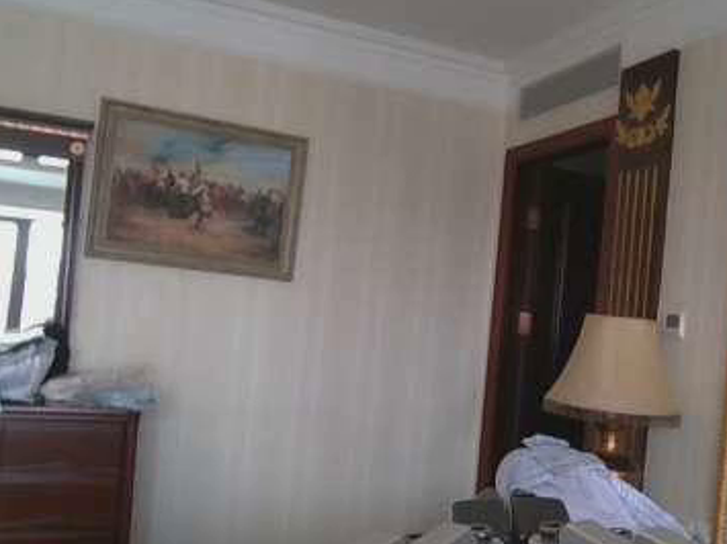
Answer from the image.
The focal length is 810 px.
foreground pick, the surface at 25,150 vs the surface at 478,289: the surface at 25,150
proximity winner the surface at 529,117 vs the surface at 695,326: the surface at 695,326
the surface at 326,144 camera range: 11.8 feet
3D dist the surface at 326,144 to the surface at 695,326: 5.9 feet
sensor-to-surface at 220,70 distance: 11.3 feet
